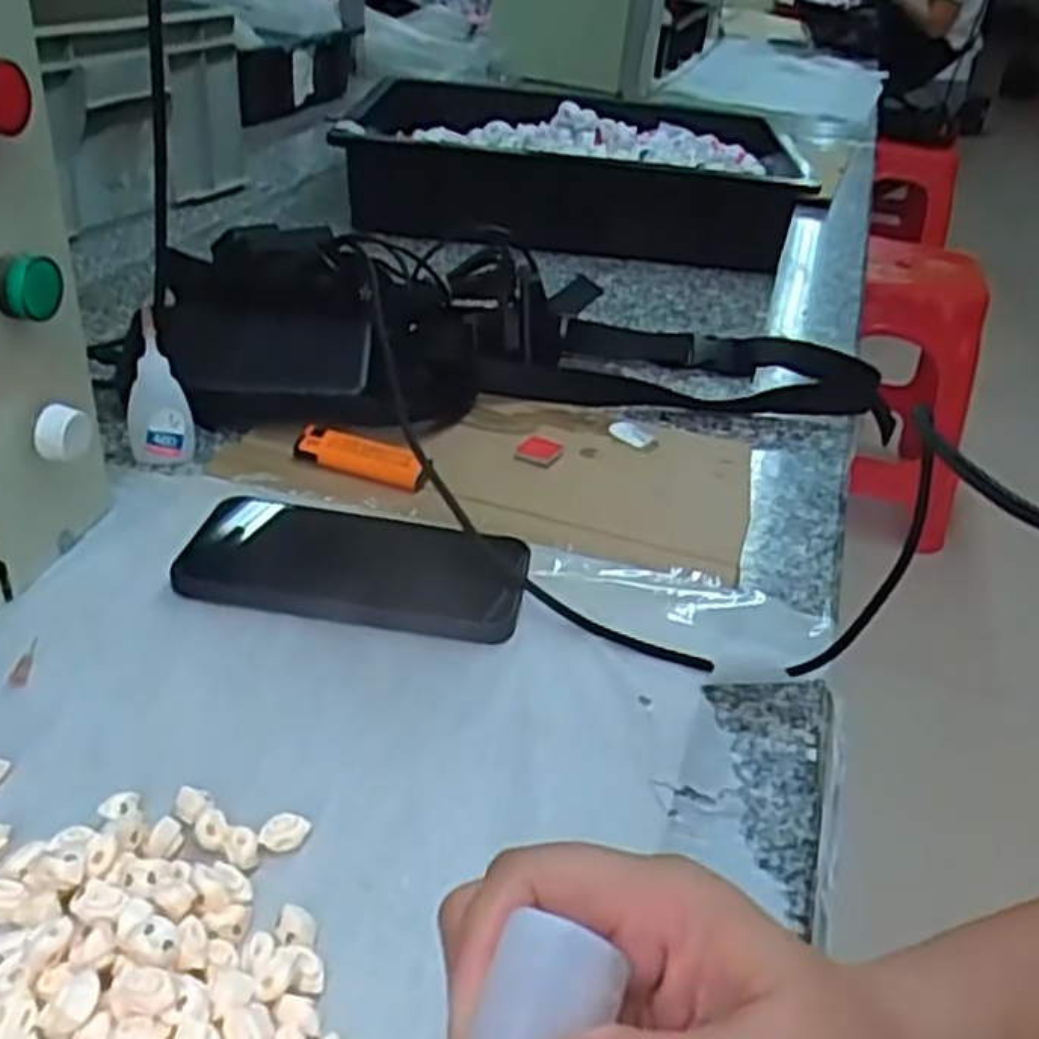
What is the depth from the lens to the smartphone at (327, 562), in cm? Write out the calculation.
Opposite edges: (182, 549), (522, 601)
Real size across the view ≈ 17.0 cm
Size in the image = √((522 - 182)² + (601 - 549)²) = 344 px
Focal length ≈ 1010 px
Depth = focal length · real size / size in the image = 1010 · 17.0 / 344 = 49.9 cm
